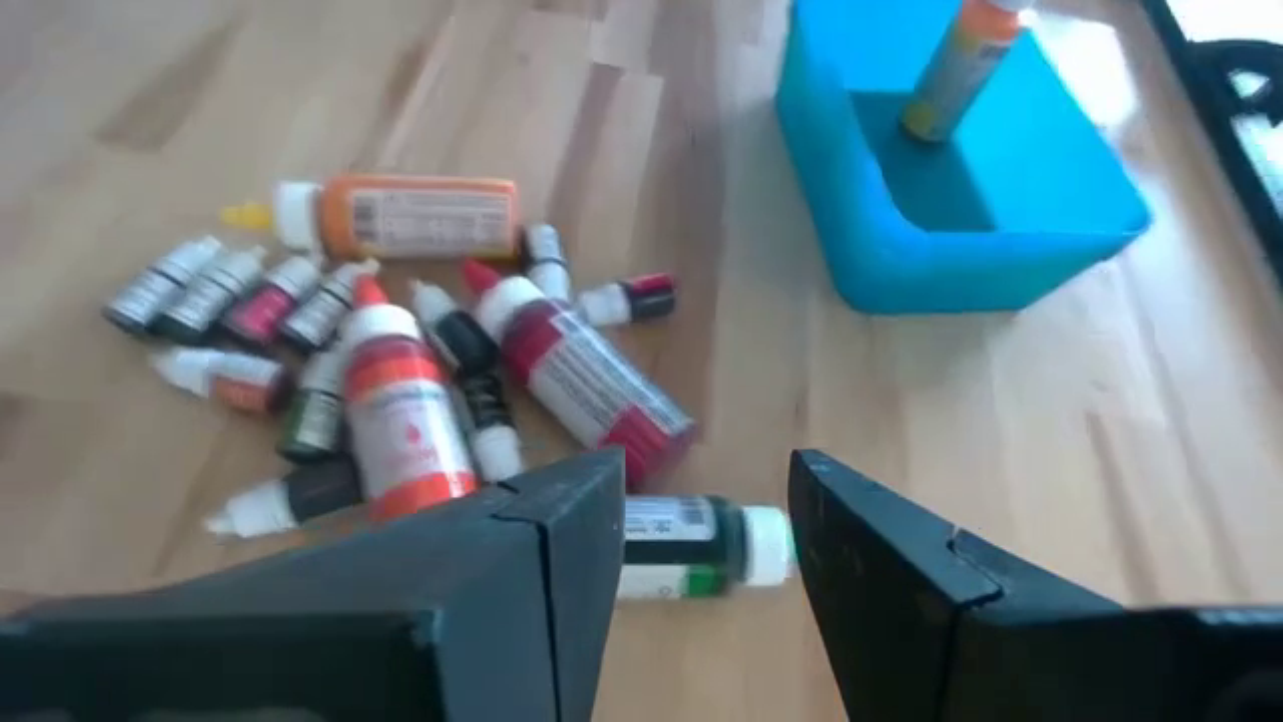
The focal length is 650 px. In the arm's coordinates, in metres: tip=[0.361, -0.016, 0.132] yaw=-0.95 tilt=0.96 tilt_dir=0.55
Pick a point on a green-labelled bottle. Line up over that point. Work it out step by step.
Green-labelled bottle: pixel (692, 542)
Spot straight below the gripper: (639, 644)
Gap right in the picture ≈ 0.014 m
Gap up in the picture ≈ 0.025 m
Picture right, in the arm's axes = (cos(yaw), sin(yaw)) = (cos(-0.95), sin(-0.95)) = (0.582, -0.813)
Picture up, in the arm's axes = (-sin(yaw), cos(yaw)) = (0.813, 0.582)
Move = gap right · picture right + gap up · picture up = 0.014 · (0.582, -0.813) + 0.025 · (0.813, 0.582) = (0.028, 0.003) m
Target = tip + move = (0.361, -0.016) + (0.028, 0.003) = (0.389, -0.013) m
Length of the move = √(0.028² + 0.003²) = 0.028 m
Lined up to begin with (within 0.02 m)? 0.028 ≥ 0.02, so no
